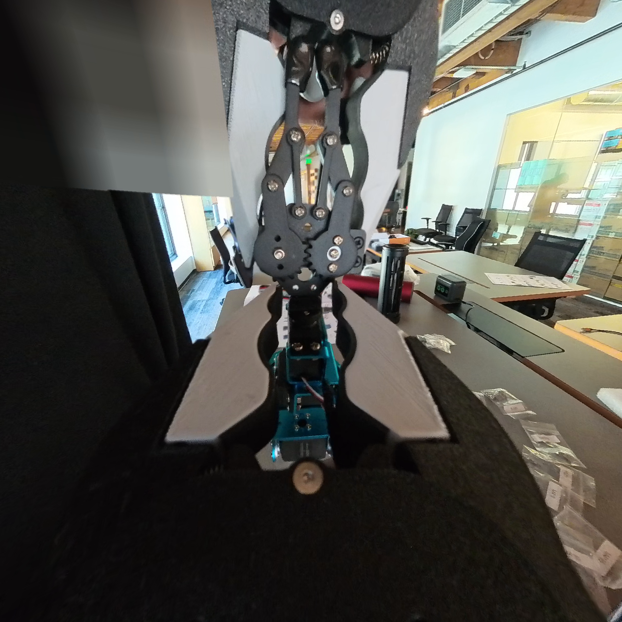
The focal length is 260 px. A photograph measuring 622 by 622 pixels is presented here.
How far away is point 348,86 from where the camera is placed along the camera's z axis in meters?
0.135

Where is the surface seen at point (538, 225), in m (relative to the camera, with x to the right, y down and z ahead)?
(3.523, -1.323, 4.045)

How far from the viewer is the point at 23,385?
16.7cm

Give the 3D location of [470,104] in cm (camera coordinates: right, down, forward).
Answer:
(301.9, -392.2, 494.8)

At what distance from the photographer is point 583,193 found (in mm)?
3459

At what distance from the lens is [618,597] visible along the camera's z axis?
7.91 inches

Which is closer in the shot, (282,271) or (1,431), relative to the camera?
(282,271)

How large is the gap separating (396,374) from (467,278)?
216.6 cm

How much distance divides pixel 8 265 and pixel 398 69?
9.75 inches

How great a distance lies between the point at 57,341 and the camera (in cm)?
18.7

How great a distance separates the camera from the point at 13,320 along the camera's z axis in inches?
6.46

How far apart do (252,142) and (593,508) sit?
1.418ft

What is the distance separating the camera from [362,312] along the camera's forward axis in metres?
0.107

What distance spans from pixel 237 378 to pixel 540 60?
5938 mm

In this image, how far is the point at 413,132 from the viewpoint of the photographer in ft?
0.441

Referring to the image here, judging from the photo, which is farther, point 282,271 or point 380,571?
point 282,271

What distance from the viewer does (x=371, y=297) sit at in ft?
2.533

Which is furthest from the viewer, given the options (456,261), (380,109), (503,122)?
(503,122)

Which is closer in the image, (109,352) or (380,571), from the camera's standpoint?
(380,571)

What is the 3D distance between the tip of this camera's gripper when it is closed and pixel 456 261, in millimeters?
2615

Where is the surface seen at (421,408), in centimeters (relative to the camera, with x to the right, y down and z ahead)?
(2.9, 2.6, 6.9)

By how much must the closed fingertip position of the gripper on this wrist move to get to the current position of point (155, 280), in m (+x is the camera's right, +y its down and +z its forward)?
(-0.172, -0.019, 0.138)

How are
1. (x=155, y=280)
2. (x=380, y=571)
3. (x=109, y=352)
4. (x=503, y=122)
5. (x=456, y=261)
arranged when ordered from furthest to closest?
1. (x=503, y=122)
2. (x=456, y=261)
3. (x=155, y=280)
4. (x=109, y=352)
5. (x=380, y=571)

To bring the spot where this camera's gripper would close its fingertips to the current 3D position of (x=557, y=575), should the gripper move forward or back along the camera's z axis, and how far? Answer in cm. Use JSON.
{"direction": "back", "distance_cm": 11.0}

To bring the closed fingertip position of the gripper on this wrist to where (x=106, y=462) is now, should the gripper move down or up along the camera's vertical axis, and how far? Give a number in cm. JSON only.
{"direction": "down", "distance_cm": 4.9}

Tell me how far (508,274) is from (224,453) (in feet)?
8.039

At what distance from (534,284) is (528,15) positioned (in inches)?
113.96
